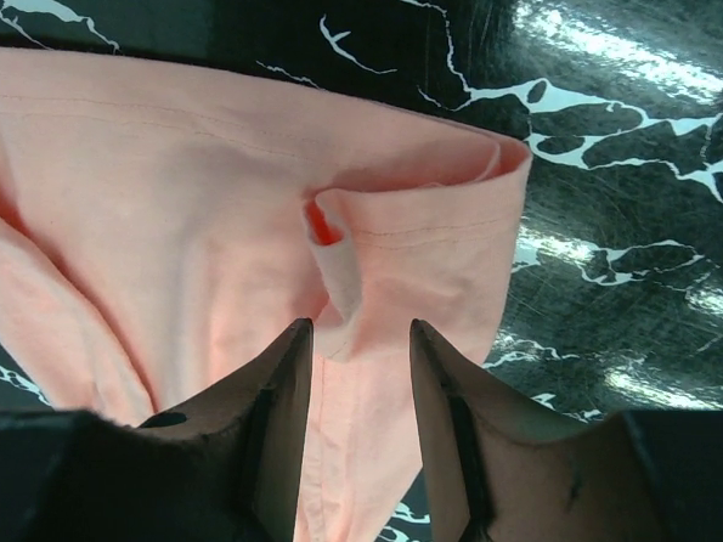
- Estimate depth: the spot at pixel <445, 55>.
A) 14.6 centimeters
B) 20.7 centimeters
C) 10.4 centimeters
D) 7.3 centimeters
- A)
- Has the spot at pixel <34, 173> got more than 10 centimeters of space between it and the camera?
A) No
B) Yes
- B)
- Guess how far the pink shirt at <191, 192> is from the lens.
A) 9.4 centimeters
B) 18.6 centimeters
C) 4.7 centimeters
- B)
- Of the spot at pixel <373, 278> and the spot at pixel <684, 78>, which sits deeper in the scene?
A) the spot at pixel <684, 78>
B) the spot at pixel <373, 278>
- B)
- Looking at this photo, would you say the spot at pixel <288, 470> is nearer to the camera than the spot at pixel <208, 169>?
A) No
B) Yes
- B)
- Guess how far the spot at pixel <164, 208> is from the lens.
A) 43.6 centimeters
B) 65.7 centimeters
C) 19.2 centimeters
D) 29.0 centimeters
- C)
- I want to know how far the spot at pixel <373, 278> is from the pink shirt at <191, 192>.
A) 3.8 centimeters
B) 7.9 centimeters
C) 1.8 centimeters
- B)
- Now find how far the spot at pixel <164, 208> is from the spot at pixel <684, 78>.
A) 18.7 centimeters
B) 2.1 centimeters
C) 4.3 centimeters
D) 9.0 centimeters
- A)
